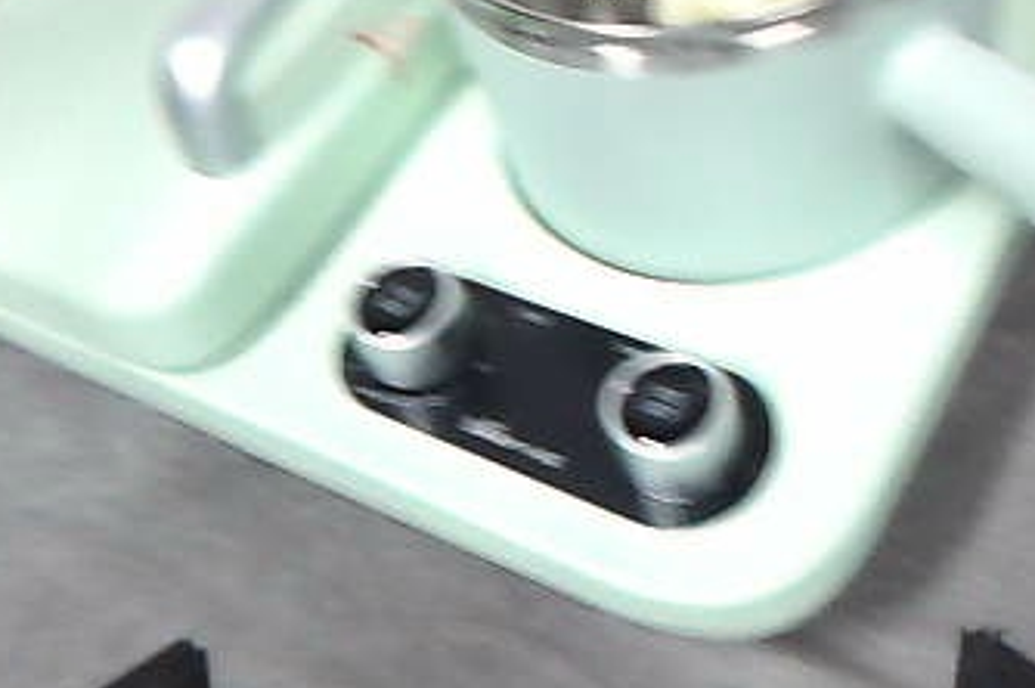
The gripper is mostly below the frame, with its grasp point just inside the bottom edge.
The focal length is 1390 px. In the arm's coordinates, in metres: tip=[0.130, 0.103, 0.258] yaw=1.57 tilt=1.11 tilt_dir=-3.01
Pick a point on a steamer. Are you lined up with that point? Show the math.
Steamer: at (742, 75)
Spot straight below the gripper: below the image
Error right in the image ≈ 0.012 m
Error up in the image ≈ 0.205 m
Image right, in the arm's axes = (cos(yaw), sin(yaw)) = (cos(1.57), sin(1.57)) = (0.001, 1.000)
Image up, in the arm's axes = (-sin(yaw), cos(yaw)) = (-1.000, 0.001)
Move = error right × image right + error up × image up = 0.012 × (0.001, 1.000) + 0.205 × (-1.000, 0.001) = (-0.205, 0.012) m
New position = tip + move = (0.130, 0.103) + (-0.205, 0.012) = (-0.075, 0.115) m
Distance to move = √((-0.205)² + 0.012²) = 0.205 m
Lined up (within 0.02 m)? 0.205 ≥ 0.02, so no
